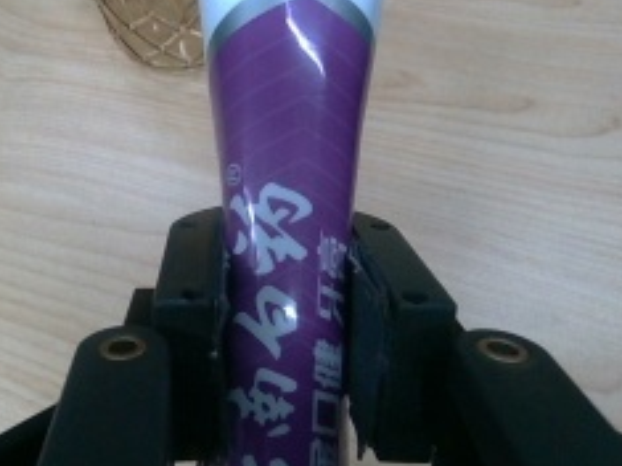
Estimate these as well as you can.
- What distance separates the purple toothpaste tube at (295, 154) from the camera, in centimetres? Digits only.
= 7.8
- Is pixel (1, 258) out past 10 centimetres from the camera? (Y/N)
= Y.
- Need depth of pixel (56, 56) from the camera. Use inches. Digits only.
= 10.0
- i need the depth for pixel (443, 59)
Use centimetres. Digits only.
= 26.0
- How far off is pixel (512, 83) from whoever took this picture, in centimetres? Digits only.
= 25.6
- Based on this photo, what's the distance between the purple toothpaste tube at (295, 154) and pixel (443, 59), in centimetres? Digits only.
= 20.1
